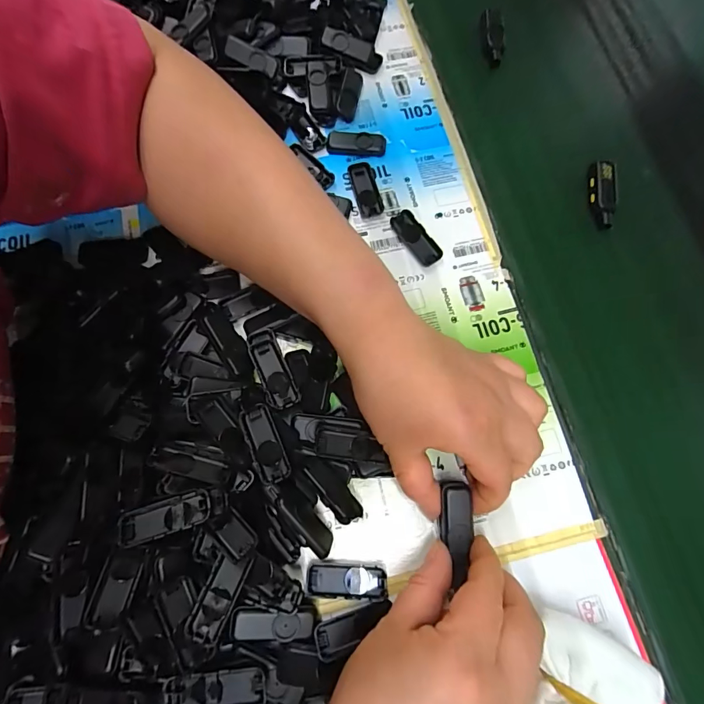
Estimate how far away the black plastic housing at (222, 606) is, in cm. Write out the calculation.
Endpoints: (246, 559), (206, 646)
Real size ≈ 5.1 cm
Size in the image = √((246 − 206)² + (646 − 559)²) = 96 px
Focal length ≈ 410 px
Distance from the camera = focal length × real size ÷ size in the image = 410 × 5.1 ÷ 96 = 21.8 cm
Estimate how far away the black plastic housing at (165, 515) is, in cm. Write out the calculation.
Endpoints: (119, 533), (210, 503)
Real size ≈ 5.2 cm
Size in the image = √((210 − 119)² + (533 − 503)²) = 96 px
Distance from the camera = focal length × real size ÷ size in the image = 410 × 5.2 ÷ 96 = 22.2 cm
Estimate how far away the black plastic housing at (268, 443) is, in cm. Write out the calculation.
Endpoints: (251, 409), (279, 481)
Real size ≈ 4.6 cm
Size in the image = √((279 − 251)² + (481 − 409)²) = 77 px
Distance from the camera = focal length × real size ÷ size in the image = 410 × 4.6 ÷ 77 = 24.5 cm
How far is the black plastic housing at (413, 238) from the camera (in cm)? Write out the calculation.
Endpoints: (396, 213), (435, 263)
Real size ≈ 4.6 cm
Size in the image = √((435 − 396)² + (263 − 213)²) = 63 px
Distance from the camera = focal length × real size ÷ size in the image = 410 × 4.6 ÷ 63 = 29.9 cm
